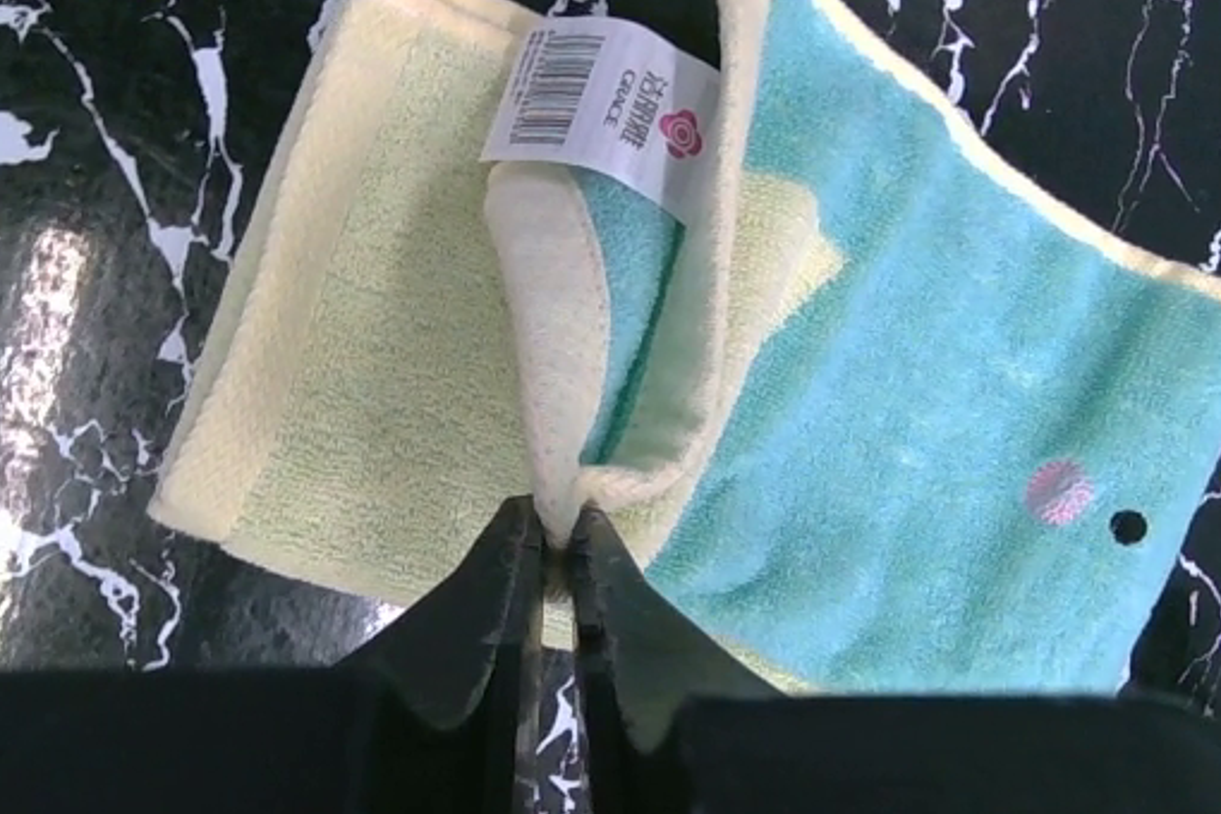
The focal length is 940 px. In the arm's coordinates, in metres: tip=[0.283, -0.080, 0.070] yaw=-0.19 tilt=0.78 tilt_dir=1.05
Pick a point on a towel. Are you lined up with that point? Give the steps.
Towel: at (898, 422)
Spot straight below the gripper: (559, 534)
Gap right in the image ≈ 0.096 m
Gap up in the image ≈ 0.008 m
Image right, in the arm's axes = (cos(yaw), sin(yaw)) = (cos(-0.19), sin(-0.19)) = (0.982, -0.189)
Image up, in the arm's axes = (-sin(yaw), cos(yaw)) = (0.189, 0.982)
Move = gap right × image right + gap up × image up = 0.096 × (0.982, -0.189) + 0.008 × (0.189, 0.982) = (0.096, -0.010) m
Goal = tip + move = (0.283, -0.080) + (0.096, -0.010) = (0.379, -0.090) m
Distance to move = √(0.096² + (-0.010)²) = 0.097 m
Lined up (within 0.02 m)? 0.097 ≥ 0.02, so no
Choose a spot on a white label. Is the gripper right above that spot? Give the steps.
White label: at (602, 99)
Spot straight below the gripper: (559, 534)
Gap right in the image ≈ 0.016 m
Gap up in the image ≈ 0.072 m
Image right, in the arm's axes = (cos(yaw), sin(yaw)) = (cos(-0.19), sin(-0.19)) = (0.982, -0.189)
Image up, in the arm's axes = (-sin(yaw), cos(yaw)) = (0.189, 0.982)
Move = gap right × image right + gap up × image up = 0.016 × (0.982, -0.189) + 0.072 × (0.189, 0.982) = (0.029, 0.068) m
Goal = tip + move = (0.283, -0.080) + (0.029, 0.068) = (0.312, -0.012) m
Distance to move = √(0.029² + 0.068²) = 0.074 m
Lined up (within 0.02 m)? 0.074 ≥ 0.02, so no
